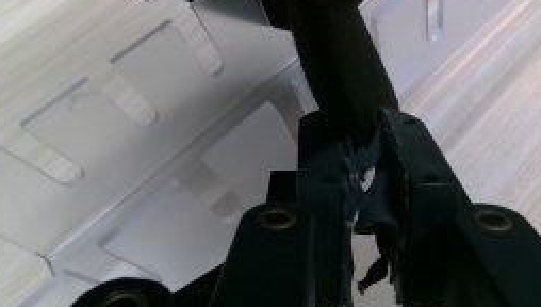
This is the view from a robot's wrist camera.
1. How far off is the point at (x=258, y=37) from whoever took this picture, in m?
0.218 m
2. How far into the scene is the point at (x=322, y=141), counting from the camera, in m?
0.096 m
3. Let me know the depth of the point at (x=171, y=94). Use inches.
8.1 in
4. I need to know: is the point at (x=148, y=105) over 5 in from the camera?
yes
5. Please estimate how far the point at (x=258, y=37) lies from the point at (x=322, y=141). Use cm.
13.4 cm
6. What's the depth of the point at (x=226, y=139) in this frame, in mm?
152 mm
